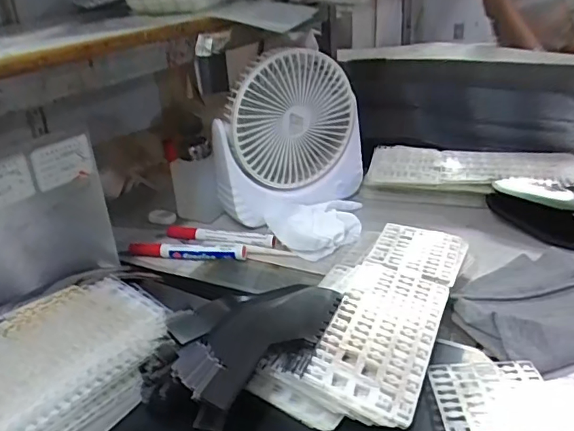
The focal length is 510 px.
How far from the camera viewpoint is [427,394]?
0.377 meters

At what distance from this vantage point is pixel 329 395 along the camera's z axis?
1.143 ft

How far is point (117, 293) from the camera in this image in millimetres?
448

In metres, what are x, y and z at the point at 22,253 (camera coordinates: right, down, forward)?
(-0.243, 0.035, 0.471)

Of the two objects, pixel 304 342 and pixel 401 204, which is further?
pixel 401 204

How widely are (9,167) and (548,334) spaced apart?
1.530 feet

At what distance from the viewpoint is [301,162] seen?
64.8cm

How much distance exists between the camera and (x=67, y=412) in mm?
359

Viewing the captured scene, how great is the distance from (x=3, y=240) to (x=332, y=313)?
297mm

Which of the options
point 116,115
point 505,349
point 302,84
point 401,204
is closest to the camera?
point 505,349

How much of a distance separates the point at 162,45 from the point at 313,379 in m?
0.306

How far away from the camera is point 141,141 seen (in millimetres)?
848

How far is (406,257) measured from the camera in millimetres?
488

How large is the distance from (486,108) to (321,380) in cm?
55.9

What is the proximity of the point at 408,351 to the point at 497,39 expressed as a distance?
105.2 cm

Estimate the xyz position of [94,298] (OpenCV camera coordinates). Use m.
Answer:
(-0.165, 0.072, 0.439)

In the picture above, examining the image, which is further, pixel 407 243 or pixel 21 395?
pixel 407 243

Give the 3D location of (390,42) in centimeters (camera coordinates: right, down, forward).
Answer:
(19.8, -33.1, 97.9)

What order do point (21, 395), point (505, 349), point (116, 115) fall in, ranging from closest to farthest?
point (21, 395) → point (505, 349) → point (116, 115)

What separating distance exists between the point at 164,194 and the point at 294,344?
0.404 meters

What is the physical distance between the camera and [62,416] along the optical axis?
14.02 inches

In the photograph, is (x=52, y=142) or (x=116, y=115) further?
(x=116, y=115)

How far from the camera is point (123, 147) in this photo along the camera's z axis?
83.1cm
